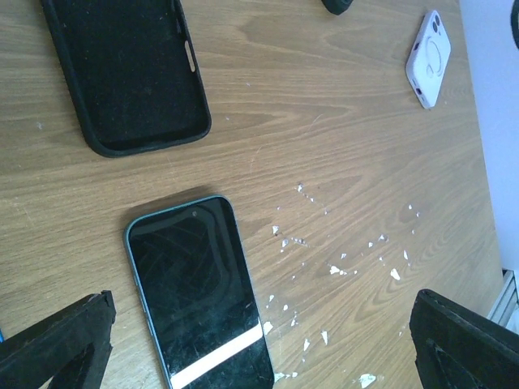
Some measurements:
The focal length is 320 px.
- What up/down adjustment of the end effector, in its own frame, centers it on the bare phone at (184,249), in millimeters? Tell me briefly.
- Shift 39mm down.
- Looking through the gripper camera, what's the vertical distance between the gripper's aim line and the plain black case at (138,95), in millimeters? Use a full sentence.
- In the gripper frame, the plain black case at (138,95)'s up/down displacement from the approach line is 47mm up.
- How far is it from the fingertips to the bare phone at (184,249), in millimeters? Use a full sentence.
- The Euclidean distance from the gripper fingertips to the bare phone at (184,249) is 106mm.
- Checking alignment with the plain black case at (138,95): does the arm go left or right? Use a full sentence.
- From the hand's current position, the plain black case at (138,95) is to the left.
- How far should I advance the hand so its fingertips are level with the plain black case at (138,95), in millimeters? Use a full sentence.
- Projected onto the approach axis, the distance from the fingertips to the plain black case at (138,95) comes to 119mm.
